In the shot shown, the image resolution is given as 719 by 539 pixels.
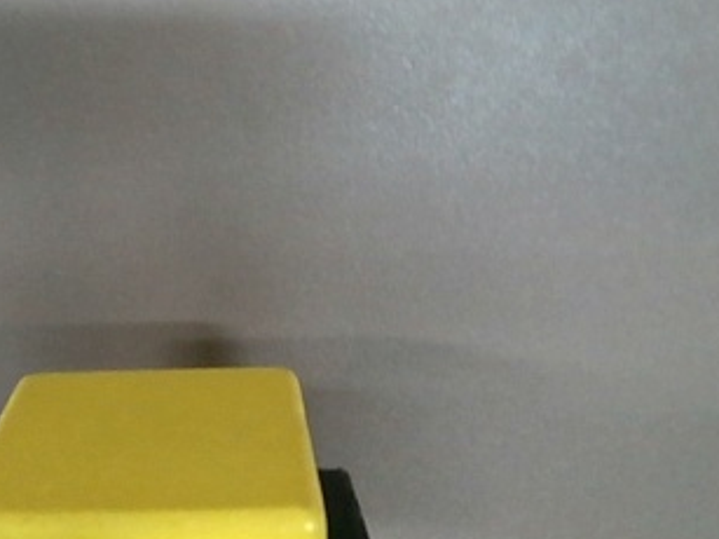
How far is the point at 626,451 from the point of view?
0.681 ft

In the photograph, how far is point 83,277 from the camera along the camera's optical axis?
0.603 feet

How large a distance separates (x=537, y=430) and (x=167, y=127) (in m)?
0.101

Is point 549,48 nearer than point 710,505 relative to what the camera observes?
Yes

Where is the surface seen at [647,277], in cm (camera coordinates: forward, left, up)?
(20.0, -5.9, -0.1)

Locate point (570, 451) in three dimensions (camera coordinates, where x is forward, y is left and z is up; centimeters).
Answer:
(20.6, -4.4, -3.8)

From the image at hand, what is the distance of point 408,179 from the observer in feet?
0.618

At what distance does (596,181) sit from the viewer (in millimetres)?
194

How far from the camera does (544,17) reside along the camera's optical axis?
0.185 meters

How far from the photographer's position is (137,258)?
0.184 meters

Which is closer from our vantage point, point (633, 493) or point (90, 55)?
point (90, 55)

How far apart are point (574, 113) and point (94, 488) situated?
121mm

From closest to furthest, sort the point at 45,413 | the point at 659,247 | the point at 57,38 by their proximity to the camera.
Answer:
the point at 45,413, the point at 57,38, the point at 659,247

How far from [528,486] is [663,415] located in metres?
0.032

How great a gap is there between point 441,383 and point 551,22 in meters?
0.077

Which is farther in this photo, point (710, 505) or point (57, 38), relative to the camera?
point (710, 505)

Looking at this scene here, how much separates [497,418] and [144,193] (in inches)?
3.48

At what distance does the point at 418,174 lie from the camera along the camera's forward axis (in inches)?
7.42

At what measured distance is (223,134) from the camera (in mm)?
181

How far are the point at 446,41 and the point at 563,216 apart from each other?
4.4cm

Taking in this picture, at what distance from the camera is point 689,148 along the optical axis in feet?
0.639

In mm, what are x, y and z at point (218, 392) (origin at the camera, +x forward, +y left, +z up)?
(155, 24, -21)

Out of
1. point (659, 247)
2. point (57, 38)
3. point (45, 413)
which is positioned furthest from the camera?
point (659, 247)
